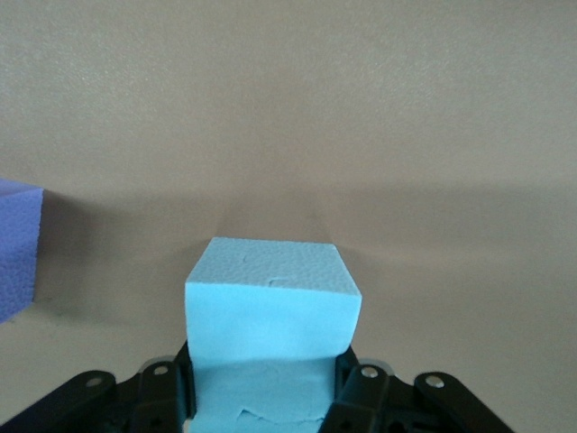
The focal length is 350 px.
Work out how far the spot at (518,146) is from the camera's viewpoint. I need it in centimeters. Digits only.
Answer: 17
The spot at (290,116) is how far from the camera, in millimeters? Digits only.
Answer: 158
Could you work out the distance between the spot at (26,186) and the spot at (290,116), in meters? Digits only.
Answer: 0.12
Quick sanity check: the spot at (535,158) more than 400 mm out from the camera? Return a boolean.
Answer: False
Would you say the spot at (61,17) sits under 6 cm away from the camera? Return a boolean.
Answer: False
